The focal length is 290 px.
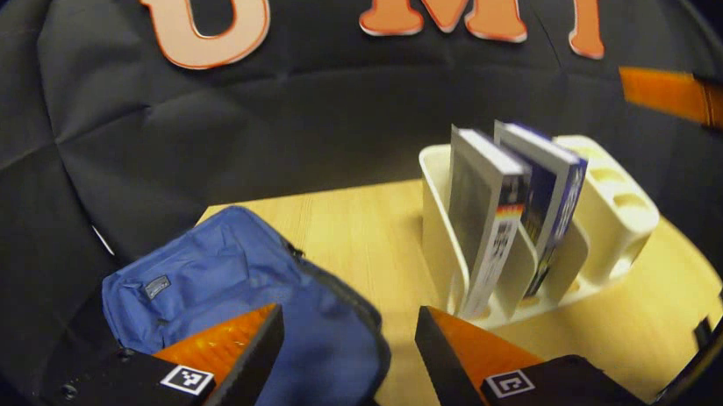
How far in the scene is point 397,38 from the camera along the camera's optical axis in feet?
1.455

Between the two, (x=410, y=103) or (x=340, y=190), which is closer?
(x=410, y=103)

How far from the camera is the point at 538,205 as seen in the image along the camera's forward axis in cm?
27.7

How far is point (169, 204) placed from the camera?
2.096 ft

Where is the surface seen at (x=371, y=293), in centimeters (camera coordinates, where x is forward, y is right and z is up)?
(41.5, 1.7, -15.9)

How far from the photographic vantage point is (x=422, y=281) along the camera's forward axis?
424mm

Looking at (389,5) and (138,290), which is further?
(389,5)

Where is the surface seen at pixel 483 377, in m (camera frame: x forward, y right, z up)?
(0.072, 0.043, -0.068)

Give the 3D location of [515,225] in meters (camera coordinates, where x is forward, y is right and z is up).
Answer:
(0.236, 0.146, -0.025)

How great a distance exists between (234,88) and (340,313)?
0.520 metres

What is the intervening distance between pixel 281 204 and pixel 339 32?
0.467 meters

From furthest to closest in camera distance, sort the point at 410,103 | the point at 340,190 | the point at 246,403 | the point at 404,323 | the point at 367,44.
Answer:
the point at 340,190 → the point at 410,103 → the point at 367,44 → the point at 404,323 → the point at 246,403

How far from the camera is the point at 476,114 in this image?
1.914ft

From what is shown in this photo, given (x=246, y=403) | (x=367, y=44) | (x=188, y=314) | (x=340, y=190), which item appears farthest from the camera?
(x=340, y=190)

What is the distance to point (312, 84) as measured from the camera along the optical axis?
1.665 ft

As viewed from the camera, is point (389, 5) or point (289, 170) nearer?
point (389, 5)

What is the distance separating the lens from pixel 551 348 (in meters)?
0.266

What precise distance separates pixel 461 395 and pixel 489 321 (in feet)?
0.973

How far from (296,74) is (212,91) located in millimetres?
188

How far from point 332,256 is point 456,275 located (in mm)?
272

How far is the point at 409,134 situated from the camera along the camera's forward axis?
609mm

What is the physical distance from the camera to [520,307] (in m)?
0.326

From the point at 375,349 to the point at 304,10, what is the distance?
1.937ft
